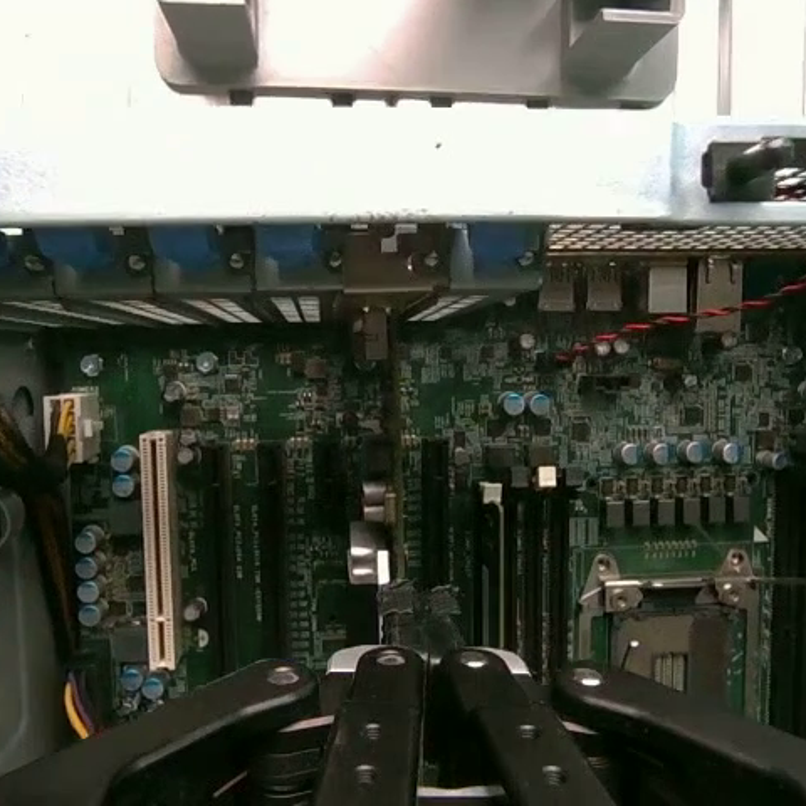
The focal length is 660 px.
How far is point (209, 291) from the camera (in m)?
0.14
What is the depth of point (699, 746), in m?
0.08
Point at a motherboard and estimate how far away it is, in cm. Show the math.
Position in the image: (543, 482)
Edges: (71, 494), (776, 492)
Apparent span = √((776 - 71)² + (494 - 492)²) = 705 px
True span ≈ 27.8 cm
Distance = focal length · true span / apparent span = 660 · 27.8 / 705 = 26.0 cm
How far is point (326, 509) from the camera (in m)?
0.25
